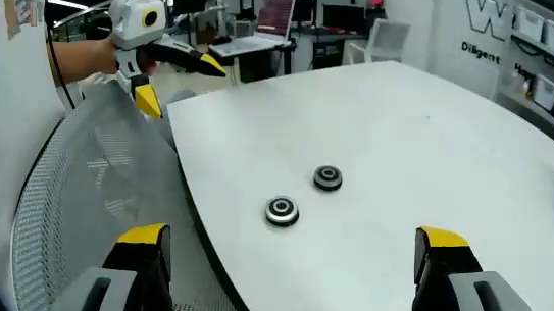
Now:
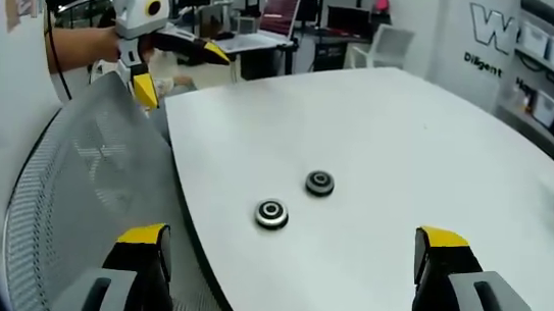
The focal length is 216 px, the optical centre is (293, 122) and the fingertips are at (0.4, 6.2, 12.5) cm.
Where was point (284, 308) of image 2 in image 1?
[300, 305]
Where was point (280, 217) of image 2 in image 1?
[290, 213]
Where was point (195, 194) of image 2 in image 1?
[203, 197]
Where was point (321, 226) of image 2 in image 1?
[332, 221]
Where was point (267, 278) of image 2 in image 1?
[282, 276]
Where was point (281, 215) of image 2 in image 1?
[291, 212]
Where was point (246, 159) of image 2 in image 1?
[252, 159]
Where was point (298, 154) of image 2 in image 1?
[303, 151]
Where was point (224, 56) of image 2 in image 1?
[221, 67]
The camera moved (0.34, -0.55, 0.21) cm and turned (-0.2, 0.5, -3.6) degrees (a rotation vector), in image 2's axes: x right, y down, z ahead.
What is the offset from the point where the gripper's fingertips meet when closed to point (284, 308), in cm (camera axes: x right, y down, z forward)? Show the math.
Same point in image 1: (300, 305)
Lens distortion: too large to triangulate
Depth ≈ 16.0 cm
Right of the camera ≈ -0.9 cm
Down from the camera ≈ 19.0 cm
From the fingertips = (right, down, depth) - fingertips = (-0.9, 19.0, 16.0) - (0.4, 6.2, 12.5) = (-1.3, 12.8, 3.5) cm
Between the fingers? no
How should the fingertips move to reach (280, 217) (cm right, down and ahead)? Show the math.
Same point in image 1: (290, 213)
Lens distortion: small
With the camera's turn undone = (290, 213) rotated by (0.2, -0.5, 3.6) degrees = (282, 212)
Disparity in y = 212 - 217 = -5 px, too small to triangulate
Depth ≈ 24.8 cm
Right of the camera ≈ -1.6 cm
Down from the camera ≈ 11.7 cm
From the fingertips = (right, down, depth) - fingertips = (-1.6, 11.7, 24.8) - (0.4, 6.2, 12.5) = (-2.0, 5.5, 12.3) cm
Between the fingers? no
